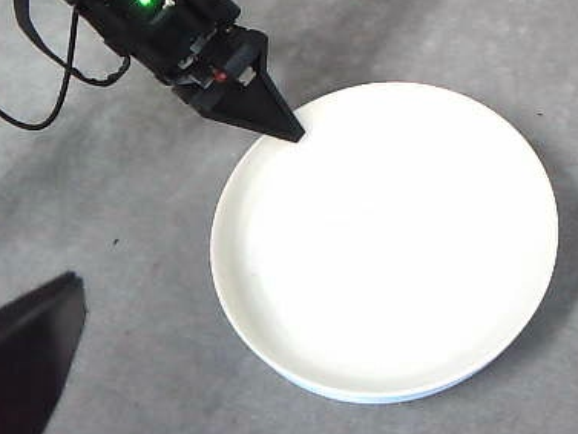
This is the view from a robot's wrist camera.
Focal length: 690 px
By how much, and which way, is the white plate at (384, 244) off to the side of the gripper in centimeters? 2.9 cm right
would 10 cm of forward travel leave the gripper short of the white plate Yes
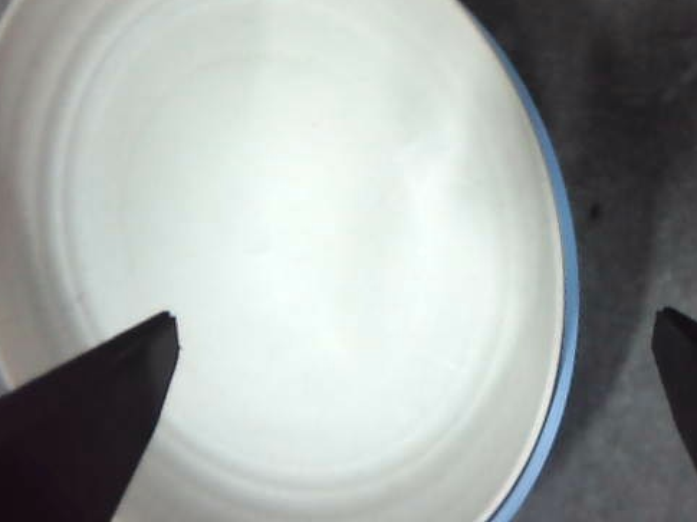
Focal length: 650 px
By how much, and which way, is the white plate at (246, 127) off to the side of the gripper in centimeters? 5.7 cm left
would 20 cm of forward travel leave the gripper short of the white plate No
